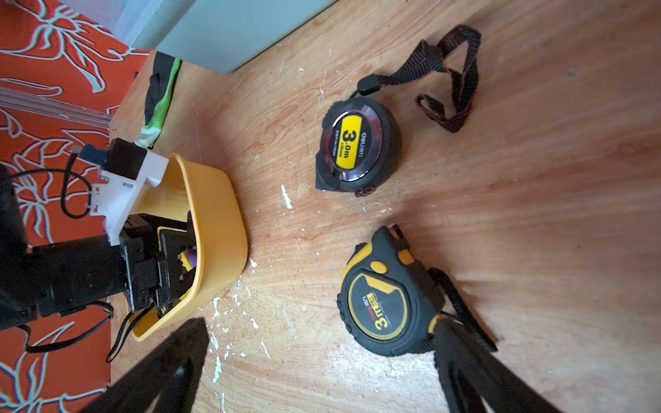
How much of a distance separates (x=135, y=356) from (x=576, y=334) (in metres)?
0.709

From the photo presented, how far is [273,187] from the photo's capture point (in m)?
0.258

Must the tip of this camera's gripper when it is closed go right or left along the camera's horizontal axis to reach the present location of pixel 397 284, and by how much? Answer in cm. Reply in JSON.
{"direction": "right", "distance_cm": 4.3}

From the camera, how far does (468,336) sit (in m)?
0.081

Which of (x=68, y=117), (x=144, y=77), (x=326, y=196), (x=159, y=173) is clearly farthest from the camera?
(x=68, y=117)

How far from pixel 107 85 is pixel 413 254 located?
0.894 m

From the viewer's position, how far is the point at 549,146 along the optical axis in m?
0.126

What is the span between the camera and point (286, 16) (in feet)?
0.720

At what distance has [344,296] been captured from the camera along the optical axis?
0.510 ft

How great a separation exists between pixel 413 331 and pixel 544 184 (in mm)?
105

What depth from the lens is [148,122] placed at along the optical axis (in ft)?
1.484

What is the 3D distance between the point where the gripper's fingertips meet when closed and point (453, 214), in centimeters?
11.0

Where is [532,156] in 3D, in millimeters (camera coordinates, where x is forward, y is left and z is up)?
(130, -118, 24)

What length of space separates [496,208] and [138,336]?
16.84 inches

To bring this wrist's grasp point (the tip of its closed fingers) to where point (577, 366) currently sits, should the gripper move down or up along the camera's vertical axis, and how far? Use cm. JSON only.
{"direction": "down", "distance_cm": 2.7}

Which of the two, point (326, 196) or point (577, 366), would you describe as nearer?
point (577, 366)

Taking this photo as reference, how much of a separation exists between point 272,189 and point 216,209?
2.53 inches

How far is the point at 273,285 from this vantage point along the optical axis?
0.251 metres

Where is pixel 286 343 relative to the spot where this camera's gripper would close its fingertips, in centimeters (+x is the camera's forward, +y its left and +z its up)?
(14.1, 3.8, -8.5)

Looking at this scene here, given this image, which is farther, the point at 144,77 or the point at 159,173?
the point at 144,77

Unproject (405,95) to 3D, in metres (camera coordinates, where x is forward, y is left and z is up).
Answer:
(0.174, -0.062, 0.074)

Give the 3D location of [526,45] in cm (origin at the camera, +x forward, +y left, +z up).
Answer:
(13.3, -11.8, 8.4)

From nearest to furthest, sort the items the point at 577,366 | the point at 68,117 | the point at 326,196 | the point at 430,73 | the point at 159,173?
the point at 577,366, the point at 430,73, the point at 326,196, the point at 159,173, the point at 68,117

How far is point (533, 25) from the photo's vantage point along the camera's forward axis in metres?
0.132

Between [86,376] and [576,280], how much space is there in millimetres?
988

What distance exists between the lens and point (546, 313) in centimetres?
12.4

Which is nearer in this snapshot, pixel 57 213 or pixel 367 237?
pixel 367 237
